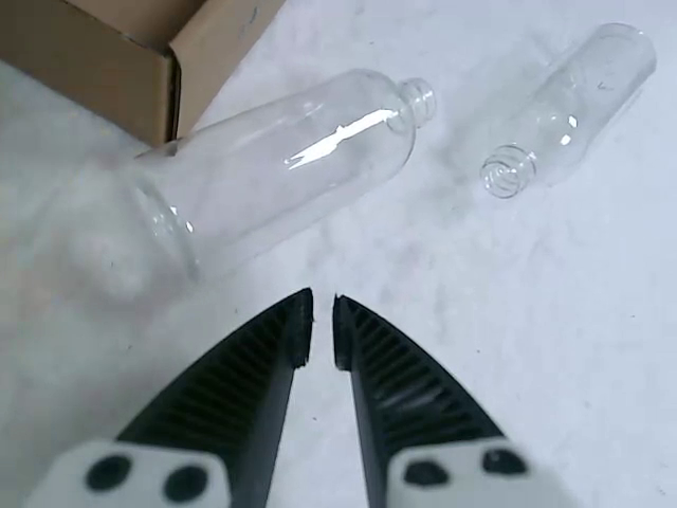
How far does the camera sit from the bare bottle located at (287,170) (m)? Roughly 0.189 m from the viewpoint.
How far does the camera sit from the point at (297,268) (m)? That's 0.178 m.
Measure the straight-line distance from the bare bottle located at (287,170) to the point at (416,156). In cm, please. About 6.2 cm.
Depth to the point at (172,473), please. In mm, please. Roughly 72 mm from the viewpoint.
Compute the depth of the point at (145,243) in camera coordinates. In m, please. I'd say 0.161 m.
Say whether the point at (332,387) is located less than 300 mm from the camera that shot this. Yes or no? Yes
